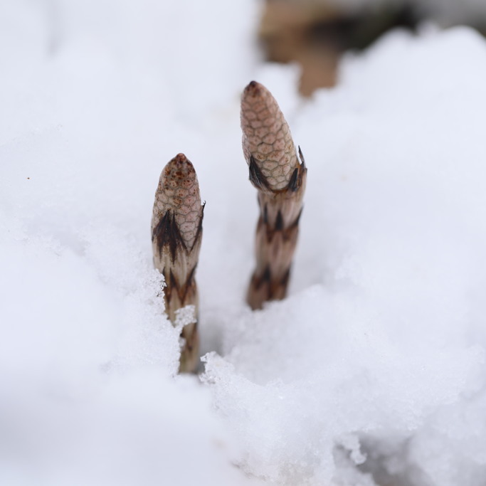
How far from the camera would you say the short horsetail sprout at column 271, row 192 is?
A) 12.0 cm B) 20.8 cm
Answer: B)
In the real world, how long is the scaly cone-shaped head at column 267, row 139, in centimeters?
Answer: 2.5 cm
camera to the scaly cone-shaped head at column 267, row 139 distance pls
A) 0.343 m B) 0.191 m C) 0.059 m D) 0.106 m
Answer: B)
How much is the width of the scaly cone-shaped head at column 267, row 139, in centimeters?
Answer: 1.1 cm
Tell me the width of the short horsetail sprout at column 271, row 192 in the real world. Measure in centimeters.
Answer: 1.1 cm
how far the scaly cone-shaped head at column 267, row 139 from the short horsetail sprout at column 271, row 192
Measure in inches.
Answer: 0.8 in
